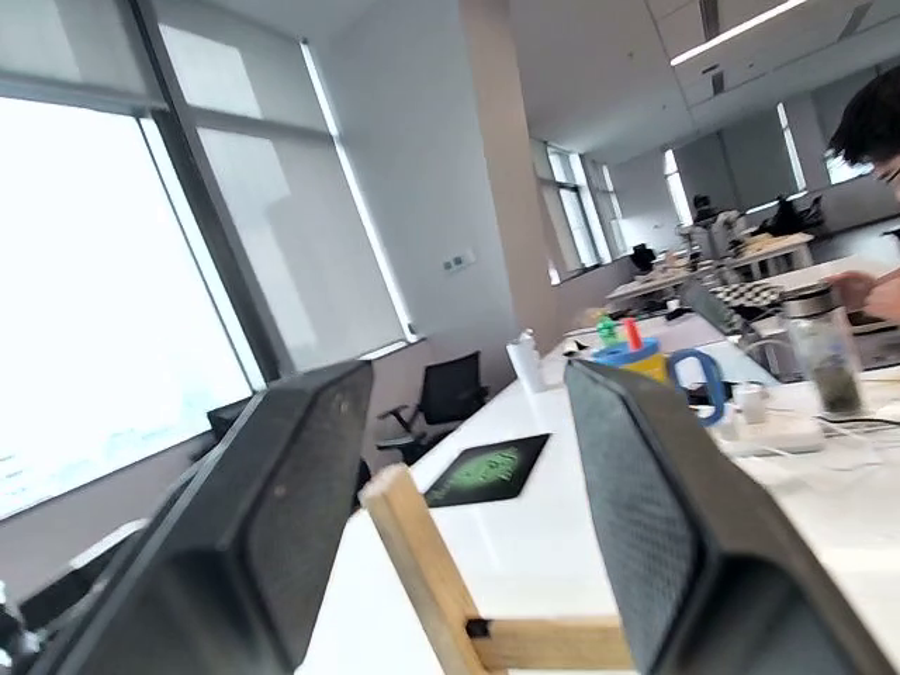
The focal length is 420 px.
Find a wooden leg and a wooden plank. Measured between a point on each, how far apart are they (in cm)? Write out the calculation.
Wooden leg: pixel (473, 646), depth ≈ 25.1 cm
Wooden plank: pixel (414, 542), depth ≈ 25.2 cm
Gap in the image plane ≈ 7.0 cm
Depth gap = 25.2 - 25.1 = 0.1 cm
Straight-line distance = √(gap in the image plane² + depth gap²) = √(7.0² + 0.1²) = 7.0 cm
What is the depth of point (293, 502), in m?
0.065
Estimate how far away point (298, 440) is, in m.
0.066
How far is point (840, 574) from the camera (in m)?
0.354
